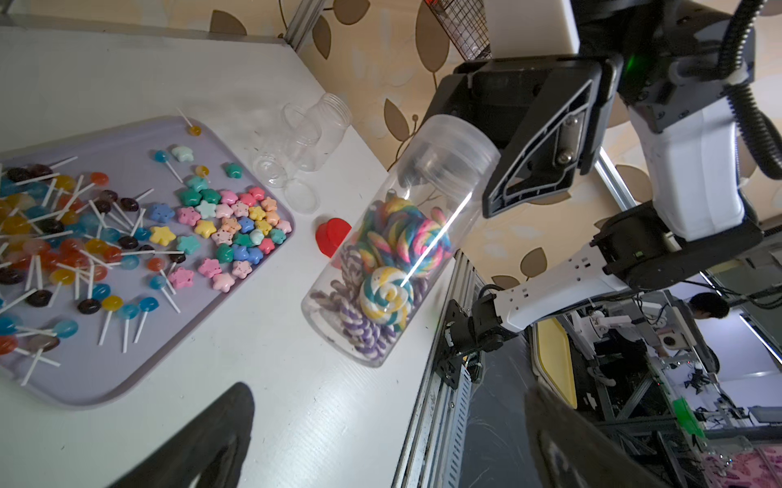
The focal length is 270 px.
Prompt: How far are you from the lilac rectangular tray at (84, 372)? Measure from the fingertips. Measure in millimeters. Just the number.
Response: 303

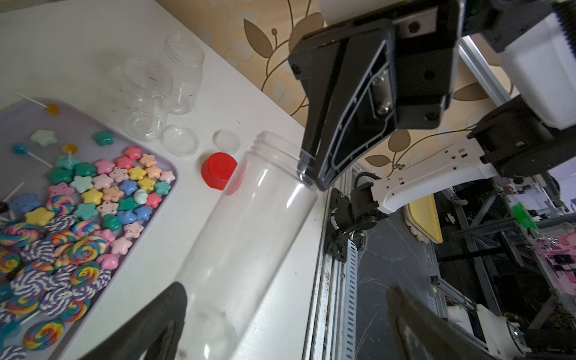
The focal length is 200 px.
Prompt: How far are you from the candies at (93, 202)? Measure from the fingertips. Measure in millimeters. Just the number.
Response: 330

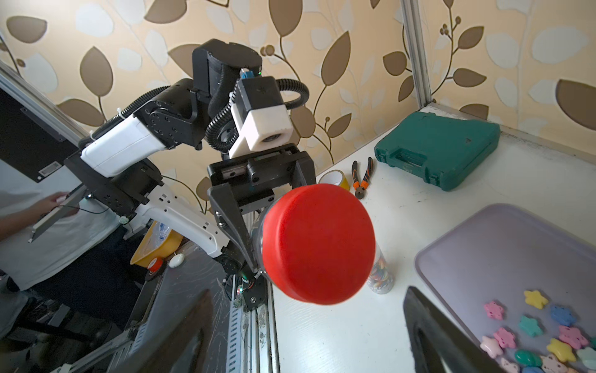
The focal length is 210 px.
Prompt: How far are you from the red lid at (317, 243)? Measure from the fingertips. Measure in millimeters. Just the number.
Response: 26

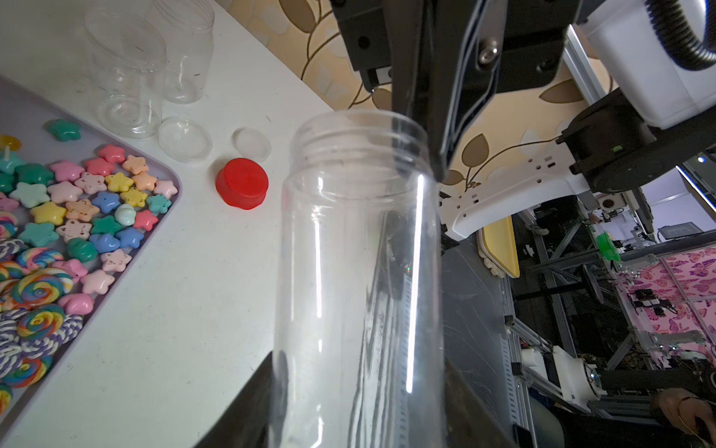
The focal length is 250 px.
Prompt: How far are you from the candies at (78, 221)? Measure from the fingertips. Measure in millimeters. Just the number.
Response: 331

